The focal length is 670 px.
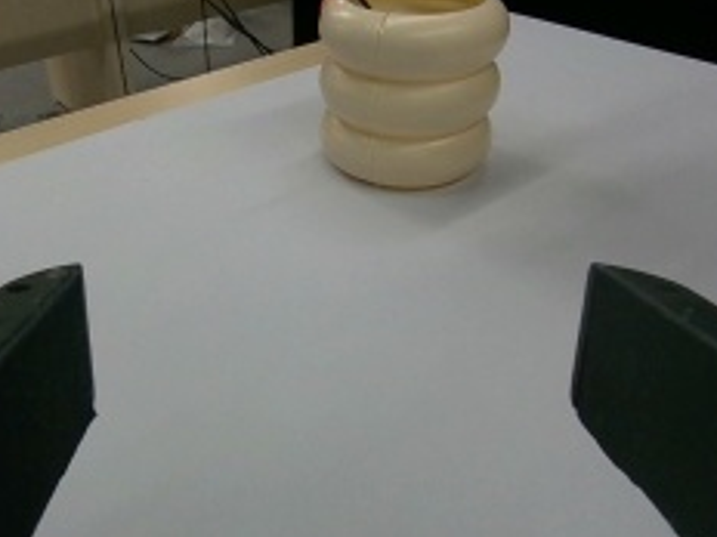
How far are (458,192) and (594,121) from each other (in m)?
0.149

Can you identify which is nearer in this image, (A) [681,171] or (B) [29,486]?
(B) [29,486]

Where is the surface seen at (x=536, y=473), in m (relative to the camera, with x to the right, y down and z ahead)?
(0.061, 0.071, 0.242)

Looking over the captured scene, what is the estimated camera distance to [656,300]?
0.093 metres

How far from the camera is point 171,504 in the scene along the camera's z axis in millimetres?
221

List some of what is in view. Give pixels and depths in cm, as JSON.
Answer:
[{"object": "cup", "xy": [412, 78], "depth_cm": 35.1}]

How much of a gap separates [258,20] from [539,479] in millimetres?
1660

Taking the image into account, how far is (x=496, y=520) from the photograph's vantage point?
0.741ft

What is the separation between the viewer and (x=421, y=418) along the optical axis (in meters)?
0.259

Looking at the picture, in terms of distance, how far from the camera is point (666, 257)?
353 mm

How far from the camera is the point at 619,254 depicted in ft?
1.159

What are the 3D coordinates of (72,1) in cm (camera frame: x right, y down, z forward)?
(-62.6, -58.7, 139.4)

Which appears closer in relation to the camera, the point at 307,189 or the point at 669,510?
the point at 669,510

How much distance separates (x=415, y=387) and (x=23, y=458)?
209 millimetres

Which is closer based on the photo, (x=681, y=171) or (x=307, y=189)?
(x=307, y=189)

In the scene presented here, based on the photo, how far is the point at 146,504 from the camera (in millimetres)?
220

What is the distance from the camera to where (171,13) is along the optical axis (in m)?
1.525

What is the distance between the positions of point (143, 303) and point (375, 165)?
0.508ft
